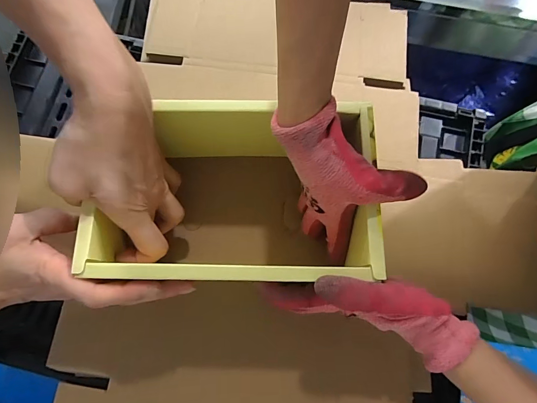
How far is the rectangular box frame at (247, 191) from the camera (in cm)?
30.3
